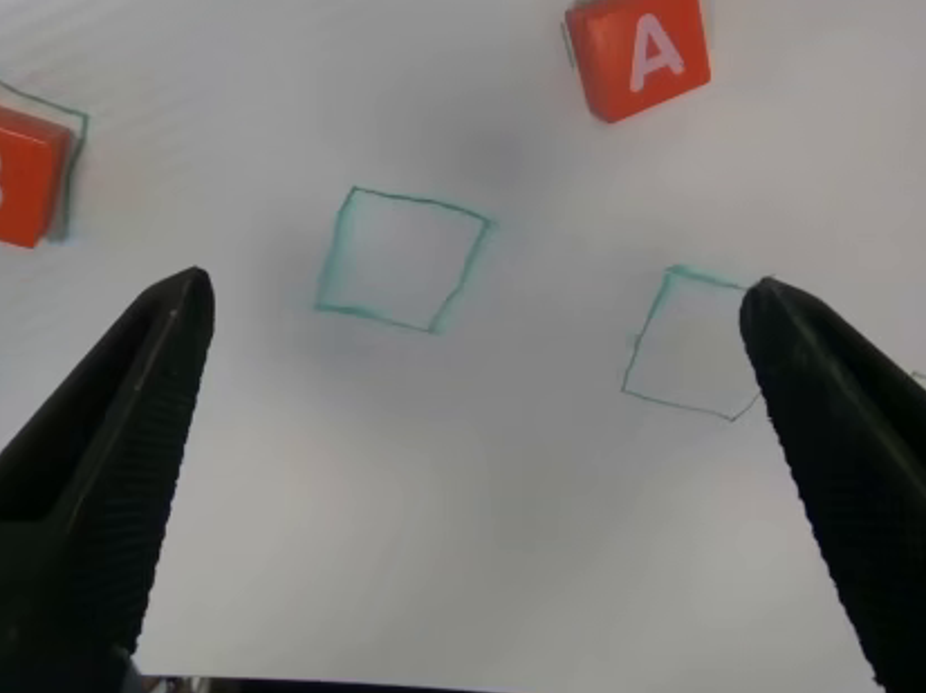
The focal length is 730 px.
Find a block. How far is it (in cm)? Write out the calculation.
Position in the image: (635, 28)
Edges: (577, 67), (703, 25)
Apparent size = √((703 − 577)² + (67 − 25)²) = 133 px
Actual size ≈ 3.3 cm
Distance from the camera = focal length × actual size / apparent size = 730 × 3.3 / 133 = 18.1 cm
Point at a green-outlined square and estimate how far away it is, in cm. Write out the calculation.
Position in the image: (330, 301)
Edges: (330, 245), (468, 274)
Apparent size = √((468 − 330)² + (274 − 245)²) = 141 px
Actual size ≈ 4.3 cm
Distance from the camera = focal length × actual size / apparent size = 730 × 4.3 / 141 = 22.3 cm
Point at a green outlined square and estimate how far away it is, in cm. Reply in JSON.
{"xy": [729, 375], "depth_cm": 26.1}
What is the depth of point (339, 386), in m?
0.234
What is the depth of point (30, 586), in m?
0.071
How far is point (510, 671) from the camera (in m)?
0.317
